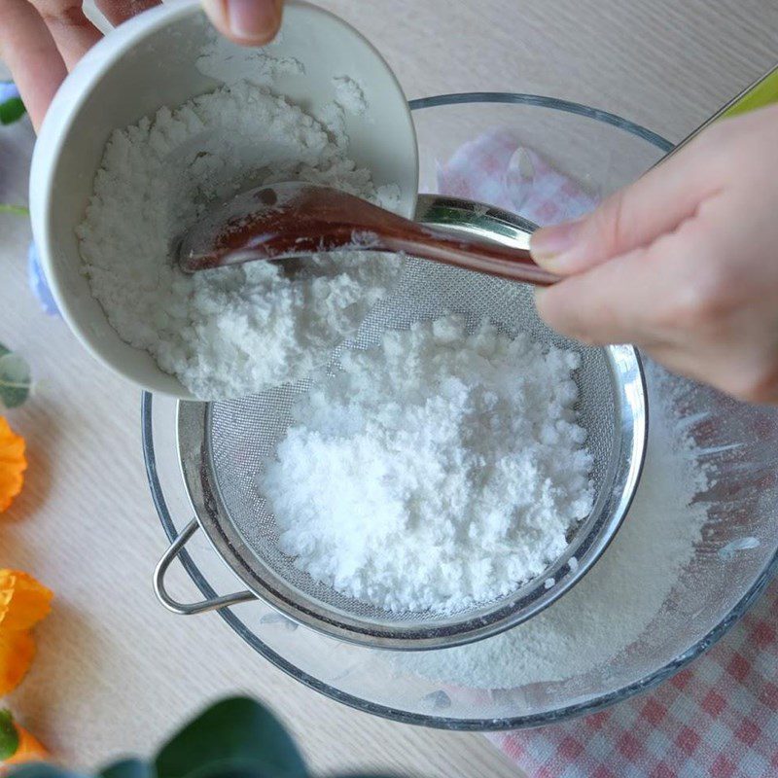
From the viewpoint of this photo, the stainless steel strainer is 447 millimeters away.
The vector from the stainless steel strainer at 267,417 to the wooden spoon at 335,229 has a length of 110 millimeters.
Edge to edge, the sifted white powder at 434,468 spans 110 millimeters.
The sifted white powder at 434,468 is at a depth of 407 millimeters.
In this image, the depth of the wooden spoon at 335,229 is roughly 358 millimeters.
